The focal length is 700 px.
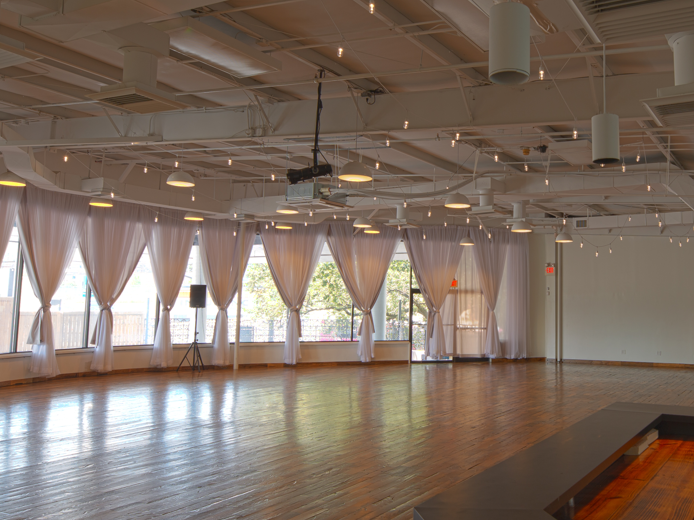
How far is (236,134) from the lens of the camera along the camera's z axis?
9.41 m

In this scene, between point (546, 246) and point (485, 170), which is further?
point (546, 246)

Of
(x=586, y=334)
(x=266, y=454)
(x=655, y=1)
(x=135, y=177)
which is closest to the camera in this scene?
(x=655, y=1)

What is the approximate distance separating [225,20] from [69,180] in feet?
23.2

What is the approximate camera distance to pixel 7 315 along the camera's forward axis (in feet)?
47.5

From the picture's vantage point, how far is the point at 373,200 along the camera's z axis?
13201 mm

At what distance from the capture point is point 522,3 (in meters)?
3.44

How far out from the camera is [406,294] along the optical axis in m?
19.3

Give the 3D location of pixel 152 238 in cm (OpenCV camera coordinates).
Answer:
(-403, -50, 1652)

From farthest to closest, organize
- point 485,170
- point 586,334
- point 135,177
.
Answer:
point 586,334, point 135,177, point 485,170

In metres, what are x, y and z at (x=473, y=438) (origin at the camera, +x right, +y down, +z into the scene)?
(1.59, 2.17, 8.36)

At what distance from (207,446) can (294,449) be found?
1007mm

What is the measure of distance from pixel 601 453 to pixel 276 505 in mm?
3561

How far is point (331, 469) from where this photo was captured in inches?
279

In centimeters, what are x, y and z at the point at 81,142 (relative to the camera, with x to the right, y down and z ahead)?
(-351, -164, 1058)

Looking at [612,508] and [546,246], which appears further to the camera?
[546,246]

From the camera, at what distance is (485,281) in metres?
19.3

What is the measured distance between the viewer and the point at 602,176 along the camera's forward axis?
37.0ft

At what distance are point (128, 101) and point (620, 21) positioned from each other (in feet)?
15.6

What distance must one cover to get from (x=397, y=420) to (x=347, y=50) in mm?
5160

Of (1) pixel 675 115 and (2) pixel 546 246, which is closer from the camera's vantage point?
(1) pixel 675 115

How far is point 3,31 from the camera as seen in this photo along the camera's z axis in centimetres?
789

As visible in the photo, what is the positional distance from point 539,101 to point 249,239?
433 inches
